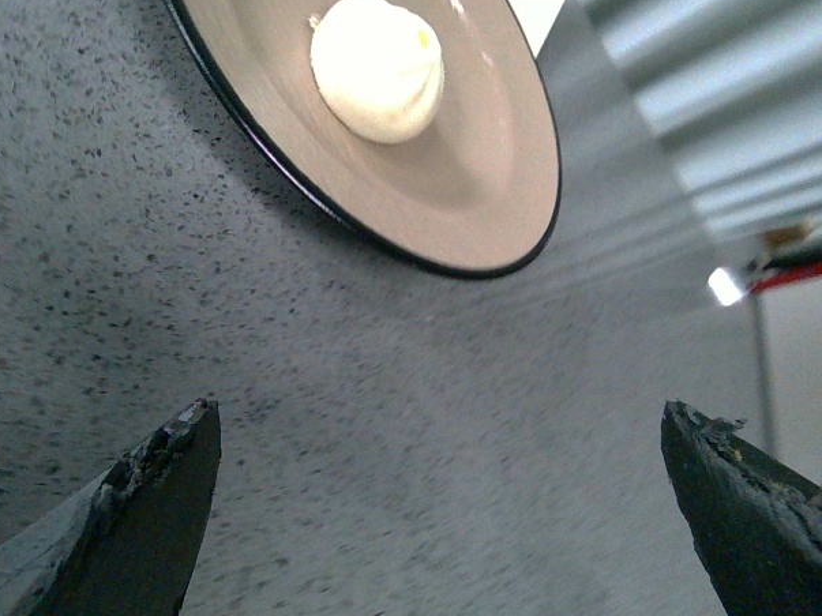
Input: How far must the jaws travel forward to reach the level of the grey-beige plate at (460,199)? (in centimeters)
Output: Still 16 cm.
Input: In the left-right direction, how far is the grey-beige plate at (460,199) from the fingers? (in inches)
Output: For the grey-beige plate at (460,199): 1 in right.
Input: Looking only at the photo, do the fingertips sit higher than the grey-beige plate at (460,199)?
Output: No.
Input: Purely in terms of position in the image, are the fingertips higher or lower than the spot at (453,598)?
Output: The fingertips are higher in the image.
